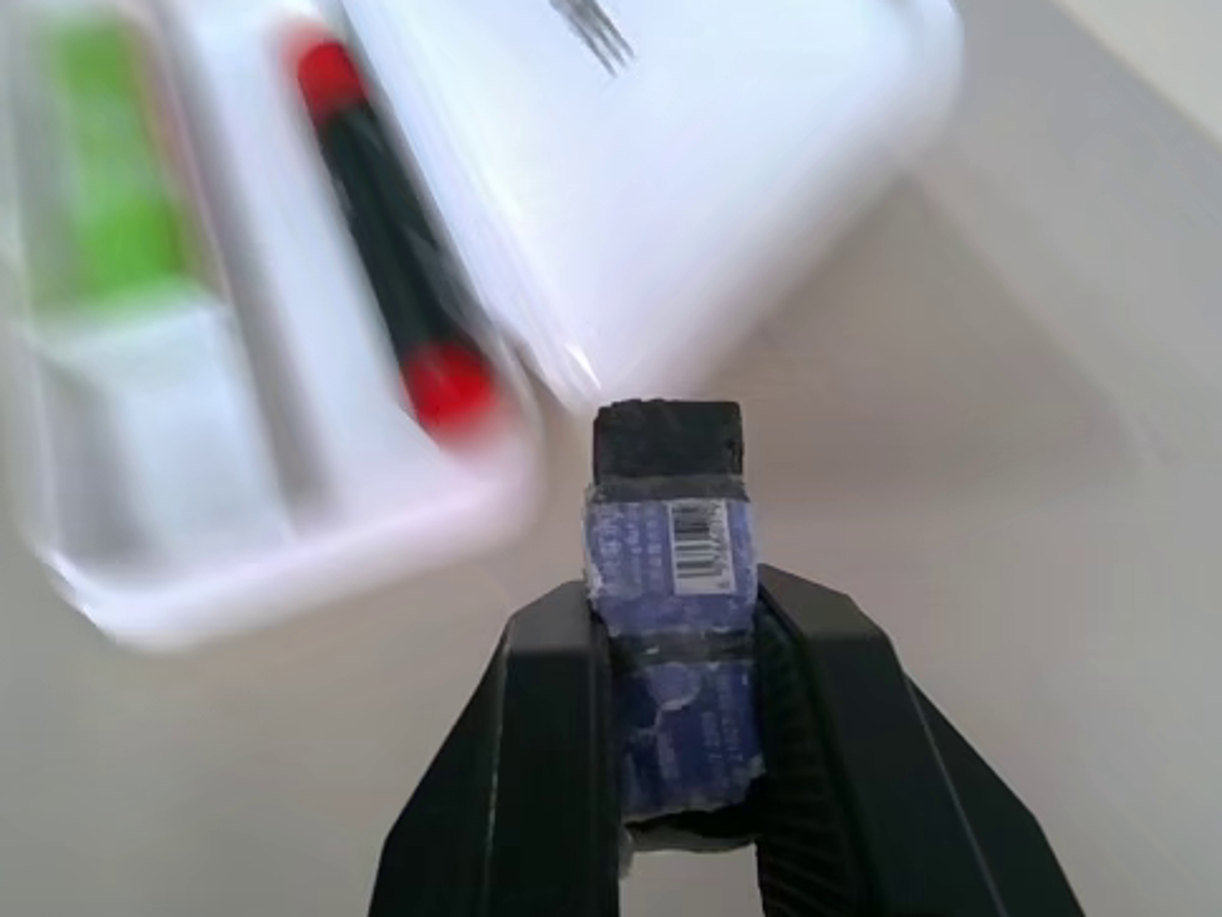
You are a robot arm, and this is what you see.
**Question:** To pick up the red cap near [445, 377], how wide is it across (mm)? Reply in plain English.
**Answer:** Approximately 15 mm.

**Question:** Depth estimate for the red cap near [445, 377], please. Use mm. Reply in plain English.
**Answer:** 191 mm.

